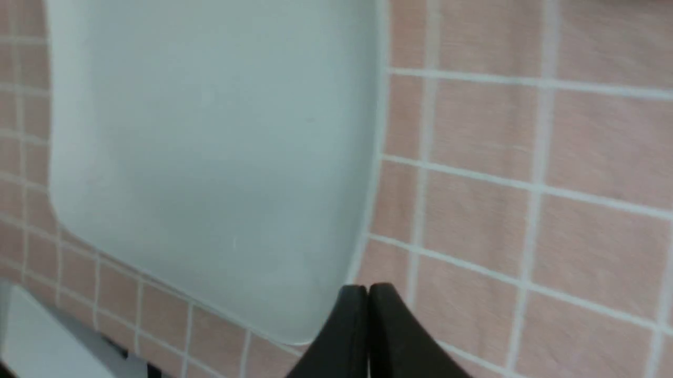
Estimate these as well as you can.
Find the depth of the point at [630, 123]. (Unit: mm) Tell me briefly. In camera coordinates, the point at [630, 123] has a depth of 188mm.
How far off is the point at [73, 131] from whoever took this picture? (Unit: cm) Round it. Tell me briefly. The camera sees the point at [73, 131] at a depth of 36cm.
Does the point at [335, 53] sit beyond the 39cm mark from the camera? No.
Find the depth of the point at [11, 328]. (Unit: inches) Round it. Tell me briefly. The point at [11, 328] appears at a camera distance of 18in.
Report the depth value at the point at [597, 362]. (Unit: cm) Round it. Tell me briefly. Seen from the camera, the point at [597, 362] lies at a depth of 20cm.
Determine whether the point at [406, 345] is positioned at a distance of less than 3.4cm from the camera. No.
